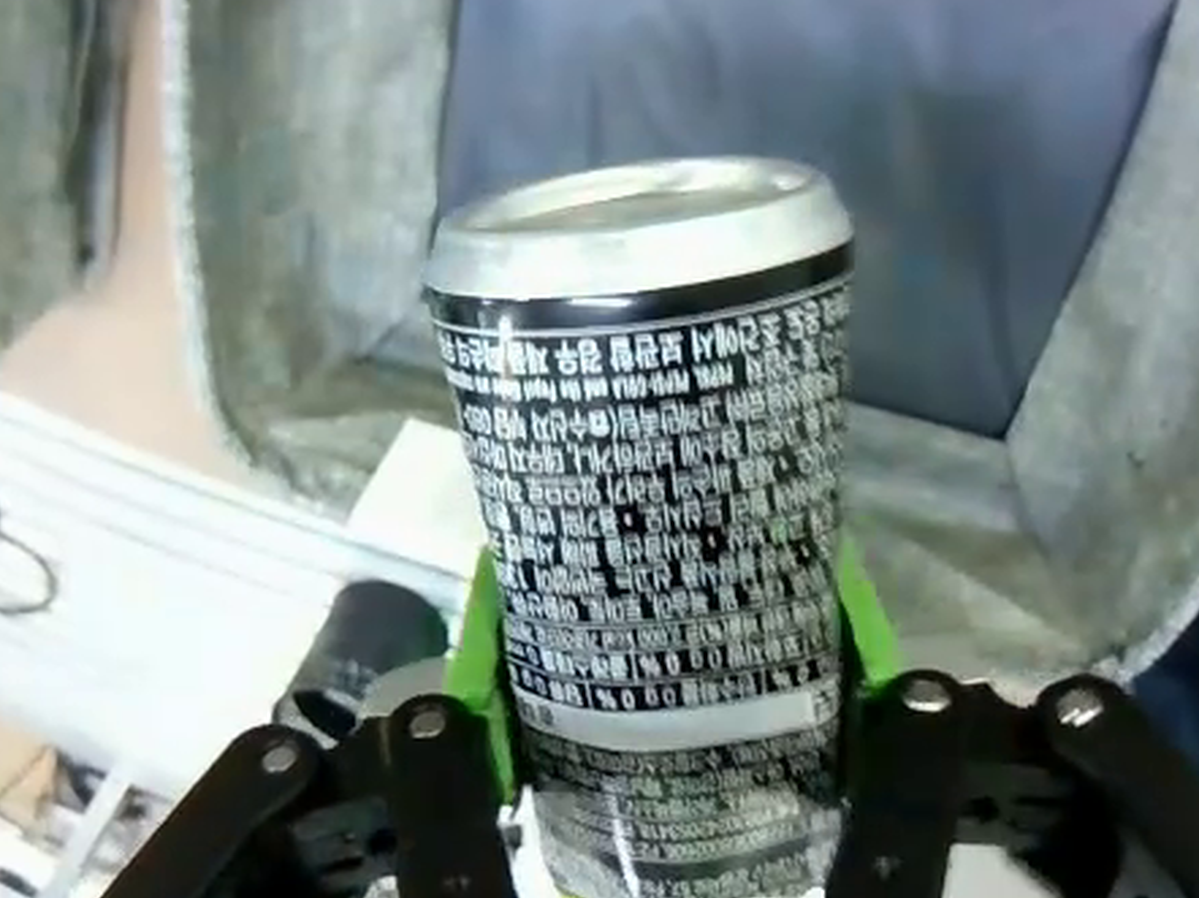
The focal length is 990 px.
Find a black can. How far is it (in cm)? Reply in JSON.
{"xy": [644, 484], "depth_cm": 10.0}
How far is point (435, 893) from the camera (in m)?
0.079
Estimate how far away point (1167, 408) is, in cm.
27.0
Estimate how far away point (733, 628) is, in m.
0.105
